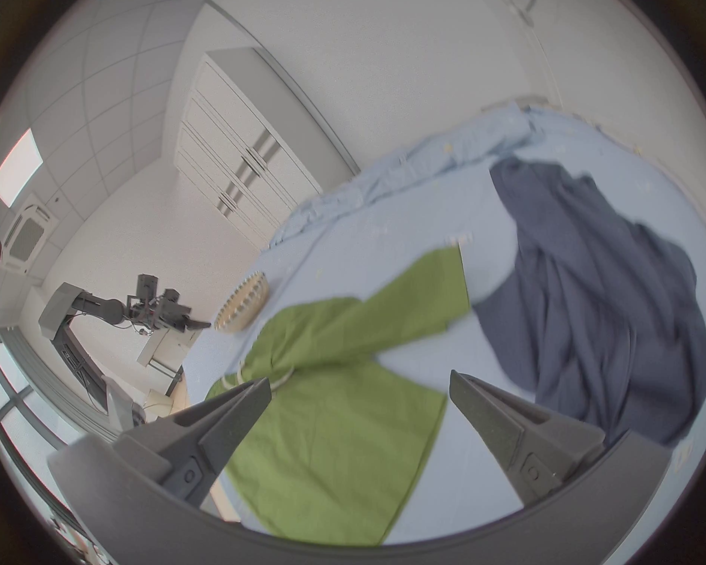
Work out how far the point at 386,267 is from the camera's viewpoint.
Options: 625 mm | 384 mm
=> 384 mm
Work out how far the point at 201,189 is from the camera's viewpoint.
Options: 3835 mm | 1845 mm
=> 1845 mm
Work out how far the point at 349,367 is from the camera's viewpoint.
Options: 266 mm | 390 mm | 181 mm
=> 266 mm
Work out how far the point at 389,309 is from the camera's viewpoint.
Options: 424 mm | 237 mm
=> 237 mm
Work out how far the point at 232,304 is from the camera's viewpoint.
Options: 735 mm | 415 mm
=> 735 mm
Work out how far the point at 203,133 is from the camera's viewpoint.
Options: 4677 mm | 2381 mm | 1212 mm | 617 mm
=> 1212 mm
